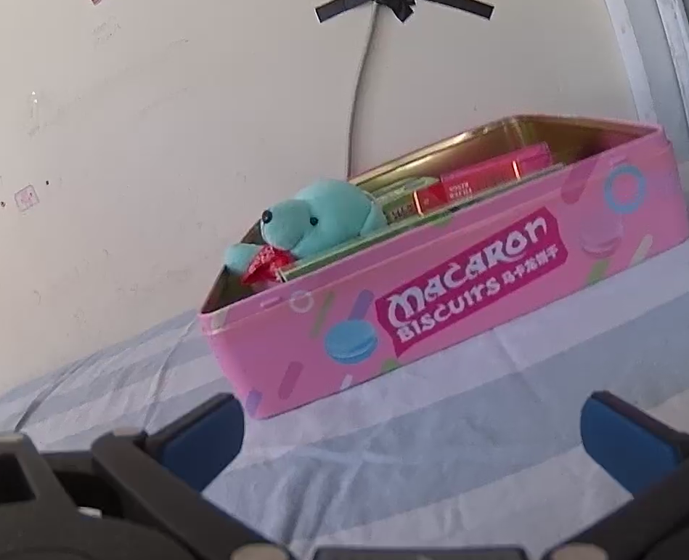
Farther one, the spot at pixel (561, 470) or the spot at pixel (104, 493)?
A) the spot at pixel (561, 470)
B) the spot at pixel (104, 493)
A)
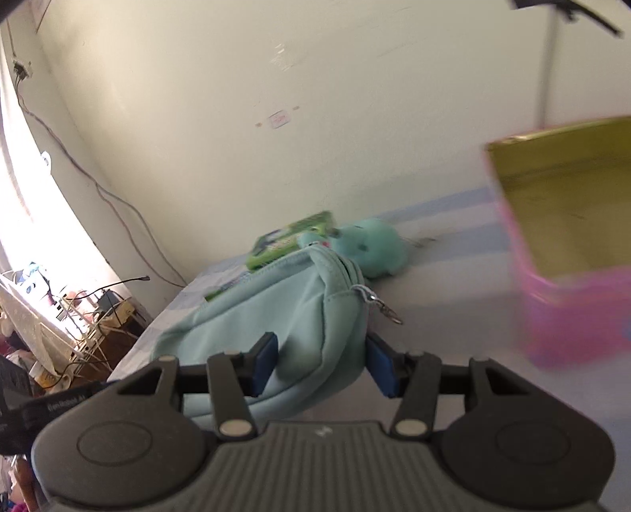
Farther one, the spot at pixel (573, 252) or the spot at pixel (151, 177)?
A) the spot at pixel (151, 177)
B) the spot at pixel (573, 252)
A)
